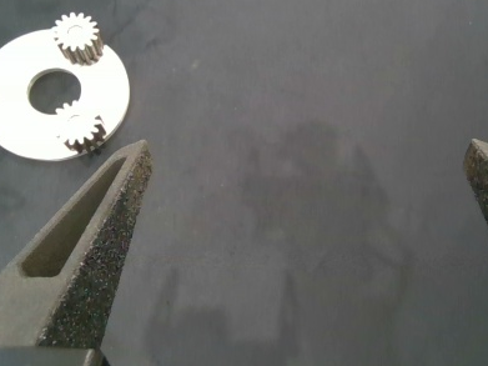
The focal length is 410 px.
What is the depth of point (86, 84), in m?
0.395
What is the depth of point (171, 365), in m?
0.340
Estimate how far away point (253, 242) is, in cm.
38.0
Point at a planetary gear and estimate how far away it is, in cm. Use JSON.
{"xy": [82, 133], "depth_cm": 35.5}
